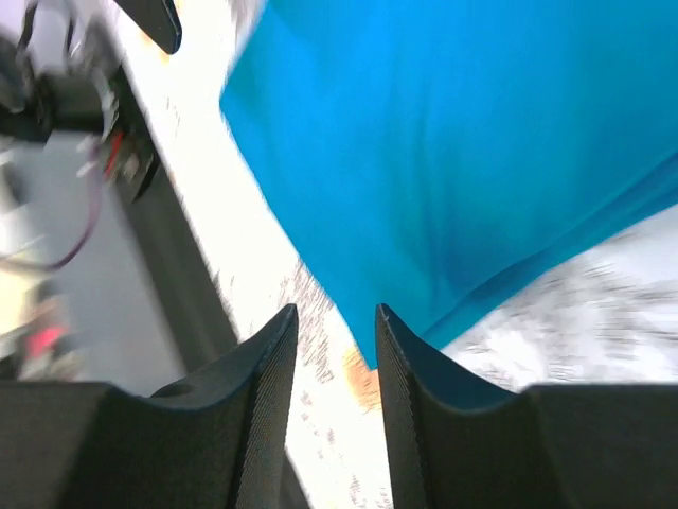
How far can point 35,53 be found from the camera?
566mm

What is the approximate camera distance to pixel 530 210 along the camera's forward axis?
157mm

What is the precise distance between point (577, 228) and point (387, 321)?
84 mm

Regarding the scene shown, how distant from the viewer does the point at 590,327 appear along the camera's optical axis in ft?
0.55

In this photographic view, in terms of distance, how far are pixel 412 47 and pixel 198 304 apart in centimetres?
28.9

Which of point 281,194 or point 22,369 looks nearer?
point 281,194

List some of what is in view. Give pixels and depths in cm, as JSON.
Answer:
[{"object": "teal cloth", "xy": [445, 137], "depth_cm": 16.9}]

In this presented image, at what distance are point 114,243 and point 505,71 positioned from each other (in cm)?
47.0

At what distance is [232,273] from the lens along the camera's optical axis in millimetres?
333

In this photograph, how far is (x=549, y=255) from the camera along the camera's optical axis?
0.17 m

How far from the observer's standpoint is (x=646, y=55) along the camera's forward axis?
0.12 meters

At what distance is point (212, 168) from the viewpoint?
0.33 m

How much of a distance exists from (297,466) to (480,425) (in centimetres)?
30.3

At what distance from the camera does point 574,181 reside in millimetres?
145

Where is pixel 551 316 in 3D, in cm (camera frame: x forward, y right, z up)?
(17.8, 9.1, -2.5)

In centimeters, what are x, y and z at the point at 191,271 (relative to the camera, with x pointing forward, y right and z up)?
(37.7, -13.4, -1.2)

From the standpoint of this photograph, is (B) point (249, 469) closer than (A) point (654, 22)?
Yes

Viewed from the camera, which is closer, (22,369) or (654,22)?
(654,22)
